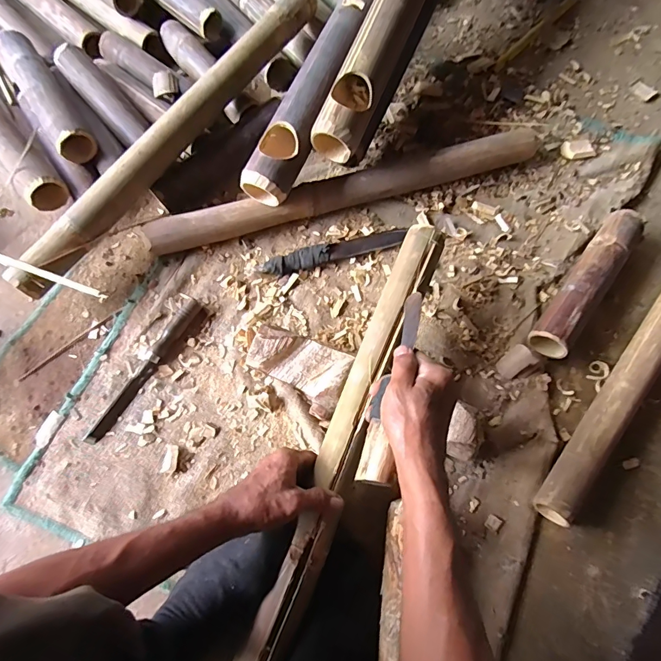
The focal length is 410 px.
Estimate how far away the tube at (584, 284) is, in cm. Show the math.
Edge pixels: (635, 211), (542, 355)
True size across the view ≈ 26.3 cm
Apparent size = sqrt((635 - 542)^2 + (355 - 211)^2) = 171 px
Distance from the camera = focal length * true size / apparent size = 410 * 26.3 / 171 = 63.1 cm
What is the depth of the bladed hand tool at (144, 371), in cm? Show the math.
Edge pixels: (198, 300), (92, 443)
True size across the view ≈ 25.8 cm
Apparent size = sqrt((198 - 92)^2 + (443 - 300)^2) = 178 px
Distance from the camera = focal length * true size / apparent size = 410 * 25.8 / 178 = 59.4 cm
